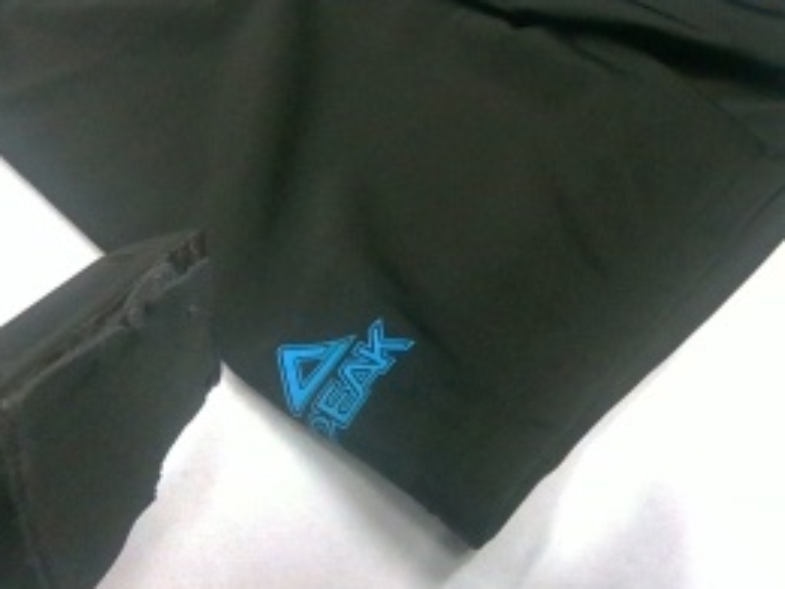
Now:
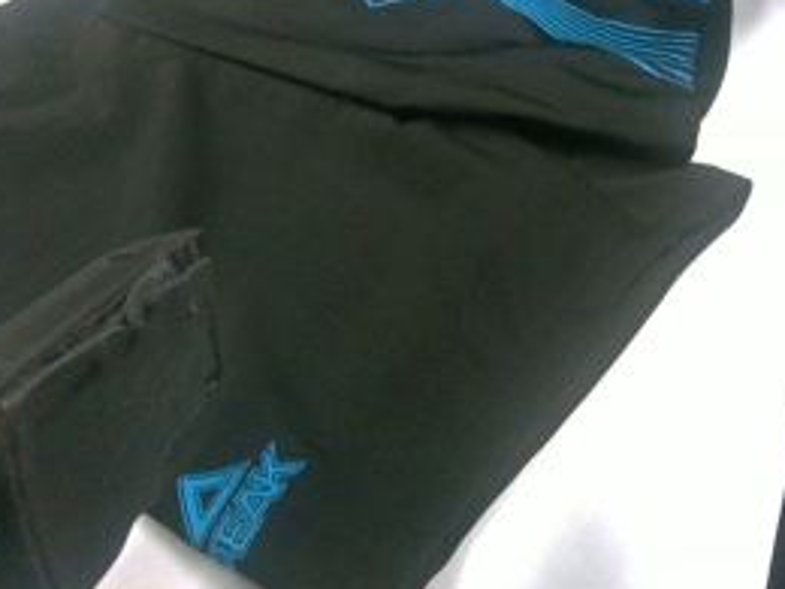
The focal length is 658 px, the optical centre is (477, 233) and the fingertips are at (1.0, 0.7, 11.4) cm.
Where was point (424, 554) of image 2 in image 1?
[542, 446]
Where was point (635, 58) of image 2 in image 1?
out of view
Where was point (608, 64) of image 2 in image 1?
out of view
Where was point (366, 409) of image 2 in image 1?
[478, 298]
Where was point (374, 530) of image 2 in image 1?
[488, 416]
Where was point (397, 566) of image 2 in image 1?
[514, 453]
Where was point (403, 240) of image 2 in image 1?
[516, 141]
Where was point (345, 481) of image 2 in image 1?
[457, 365]
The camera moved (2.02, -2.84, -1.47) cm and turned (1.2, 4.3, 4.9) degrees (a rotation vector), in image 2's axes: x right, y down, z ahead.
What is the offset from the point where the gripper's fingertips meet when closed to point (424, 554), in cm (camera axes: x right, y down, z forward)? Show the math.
Same point in image 1: (542, 446)
Lens distortion: small
Without the rotation = (542, 446) rotated by (-1.2, -4.3, -4.9) degrees = (511, 456)
Shift in y = 456 - 554 = -98 px
Pixels from centre = 456 - 233 = 223 px
Depth = (focal length * move down - pixels from centre * move ahead) / shift = (658 * (-2.84) - 223 * (-1.47)) / (-98) = (-1868.72 - (-327.81)) / (-98) = -1540.91 / (-98) = 15.7 cm
Right of the camera = (x - centre x) * depth / focal length = (424 - 477) * 15.7 / 658 = -1.3 cm
Down from the camera = (y - centre y) * depth / focal length = (554 - 233) * 15.7 / 658 = 7.7 cm
Offset = (right, down, depth) - fingertips = (-1.3, 7.7, 15.7) - (1.0, 0.7, 11.4) = (-2.3, 7.0, 4.3) cm
Would closing now pinch that exact spot? no
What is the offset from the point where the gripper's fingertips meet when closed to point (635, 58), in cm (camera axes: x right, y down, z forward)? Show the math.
Same point in image 1: out of view, so can't triangulate
Estimated depth ≈ 29.2 cm
Right of the camera = (x - centre x) * depth / focal length = (635 - 477) * 29.2 / 658 = 7.0 cm
Down from the camera = (y - centre y) * depth / focal length = (58 - 233) * 29.2 / 658 = -7.8 cm
Offset = (right, down, depth) - fingertips = (7.0, -7.8, 29.2) - (1.0, 0.7, 11.4) = (6.0, -8.5, 17.8) cm
Would closing now pinch that exact spot? no
